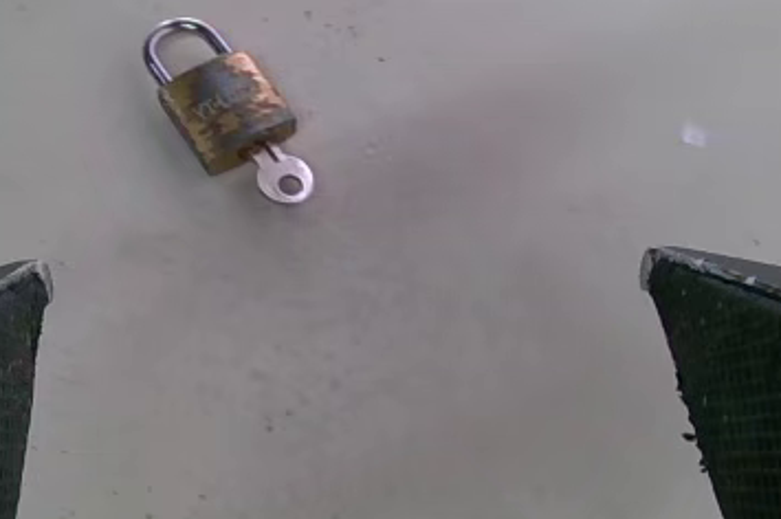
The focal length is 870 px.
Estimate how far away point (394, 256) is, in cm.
18.4
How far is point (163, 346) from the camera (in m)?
0.176
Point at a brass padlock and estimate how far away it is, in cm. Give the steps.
Position in the image: (225, 106)
Edges: (189, 142), (271, 84)
Size in pixels = sqrt((271 - 189)**2 + (142 - 84)**2) = 100 px
Actual size ~ 2.4 cm
Distance from the camera = focal length * actual size / size in pixels = 870 * 2.4 / 100 = 20.9 cm
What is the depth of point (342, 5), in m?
0.218
